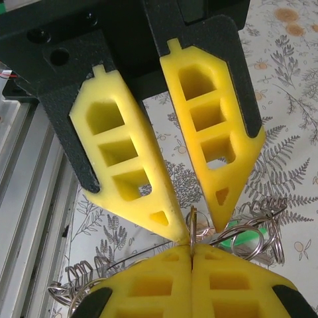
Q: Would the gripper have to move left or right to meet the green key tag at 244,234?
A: Right
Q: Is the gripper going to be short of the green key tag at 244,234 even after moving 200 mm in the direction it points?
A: No
